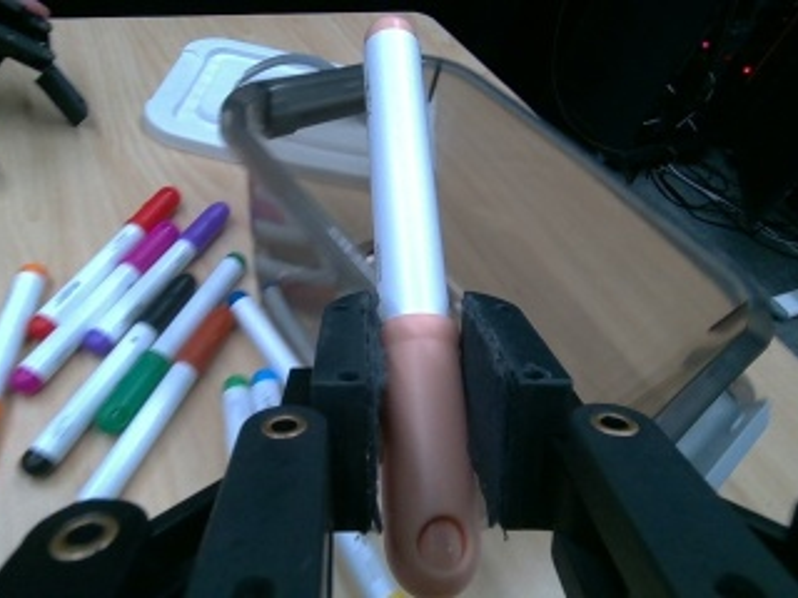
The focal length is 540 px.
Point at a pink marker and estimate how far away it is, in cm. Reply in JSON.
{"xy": [46, 360], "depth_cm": 27.6}
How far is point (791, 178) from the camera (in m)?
1.534
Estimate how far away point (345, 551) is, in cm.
24.9
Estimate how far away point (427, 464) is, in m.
0.086
